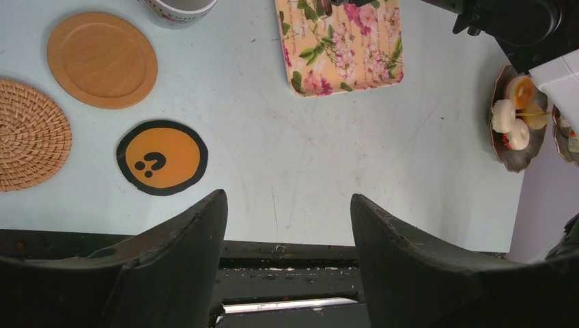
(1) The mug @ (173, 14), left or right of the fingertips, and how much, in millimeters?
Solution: left 94 millimeters
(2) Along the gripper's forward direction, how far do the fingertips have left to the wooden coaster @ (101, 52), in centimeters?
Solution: about 17.7 centimeters
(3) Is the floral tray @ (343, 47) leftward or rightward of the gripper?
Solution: right
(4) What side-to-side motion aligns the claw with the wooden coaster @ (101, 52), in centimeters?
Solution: left 17.8 centimeters
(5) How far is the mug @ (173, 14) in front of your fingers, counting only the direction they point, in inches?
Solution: about 6.6 inches
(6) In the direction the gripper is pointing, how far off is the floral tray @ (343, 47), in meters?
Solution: about 0.313 meters
